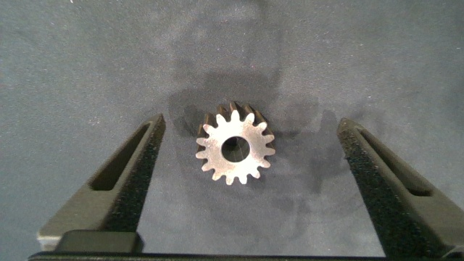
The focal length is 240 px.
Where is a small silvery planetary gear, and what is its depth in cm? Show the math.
Pixel: (235, 136)
Opposite edges: (217, 114), (250, 174)
Size in pixels = √((250 − 217)² + (174 − 114)²) = 68 px
Actual size ≈ 3.8 cm
Distance from the camera = focal length × actual size / size in pixels = 240 × 3.8 / 68 = 13.4 cm
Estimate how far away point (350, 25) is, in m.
0.131
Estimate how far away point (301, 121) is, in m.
0.148
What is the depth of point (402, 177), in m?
0.085
